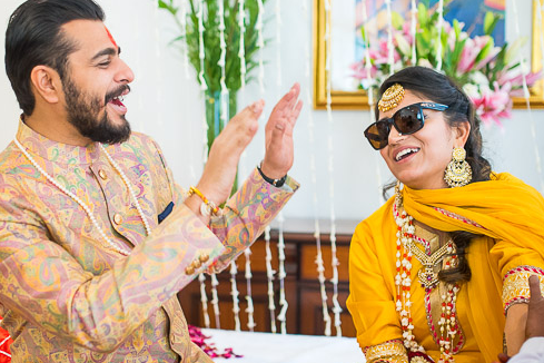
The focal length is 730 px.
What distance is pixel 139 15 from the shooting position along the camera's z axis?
414 centimetres

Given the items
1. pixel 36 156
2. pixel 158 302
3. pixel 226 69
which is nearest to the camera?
pixel 158 302

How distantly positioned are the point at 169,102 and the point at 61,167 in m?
2.54

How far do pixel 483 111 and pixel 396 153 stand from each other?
1.62m

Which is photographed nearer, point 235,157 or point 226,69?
point 235,157

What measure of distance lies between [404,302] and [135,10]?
292cm

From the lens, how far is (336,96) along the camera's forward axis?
3.87 meters

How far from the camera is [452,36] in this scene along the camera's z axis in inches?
132

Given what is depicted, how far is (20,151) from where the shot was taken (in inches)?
63.8

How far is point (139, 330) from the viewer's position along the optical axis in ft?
5.19

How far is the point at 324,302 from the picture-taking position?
3.12 metres

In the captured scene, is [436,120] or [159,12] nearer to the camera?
[436,120]

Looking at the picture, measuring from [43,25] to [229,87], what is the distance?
2080 millimetres

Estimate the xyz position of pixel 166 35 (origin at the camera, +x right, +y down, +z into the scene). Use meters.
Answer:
(-0.59, -0.82, 4.10)

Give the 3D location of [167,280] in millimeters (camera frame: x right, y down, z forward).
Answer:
(-190, 179, 1325)

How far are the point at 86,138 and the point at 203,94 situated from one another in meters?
2.30

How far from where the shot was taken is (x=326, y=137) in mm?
3991

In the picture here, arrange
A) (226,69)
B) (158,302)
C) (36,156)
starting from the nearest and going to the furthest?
(158,302) → (36,156) → (226,69)

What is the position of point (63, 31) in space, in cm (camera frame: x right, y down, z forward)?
(-46, -33, 161)

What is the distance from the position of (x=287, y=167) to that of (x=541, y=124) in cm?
249

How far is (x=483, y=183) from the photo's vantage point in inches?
68.1

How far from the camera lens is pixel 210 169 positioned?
54.4 inches

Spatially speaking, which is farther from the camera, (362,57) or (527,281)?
(362,57)
